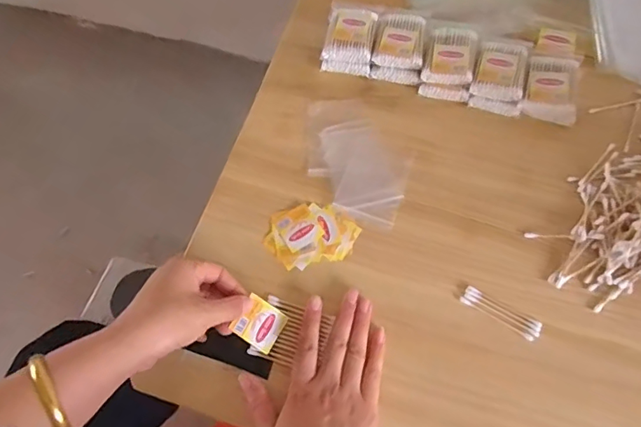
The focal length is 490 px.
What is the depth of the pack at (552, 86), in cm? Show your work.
Edges: (549, 56), (549, 122)
Actual span ≈ 7.5 cm
Span in the image = 122 - 56 = 66 px
Distance from the camera = focal length · actual span / span in the image = 490 · 7.5 / 66 = 55.7 cm
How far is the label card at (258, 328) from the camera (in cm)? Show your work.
Edges: (230, 324), (271, 350)
Actual span ≈ 4.4 cm
Span in the image = √((271 - 230)² + (350 - 324)²) = 49 px
Distance from the camera = focal length · actual span / span in the image = 490 · 4.4 / 49 = 44.0 cm
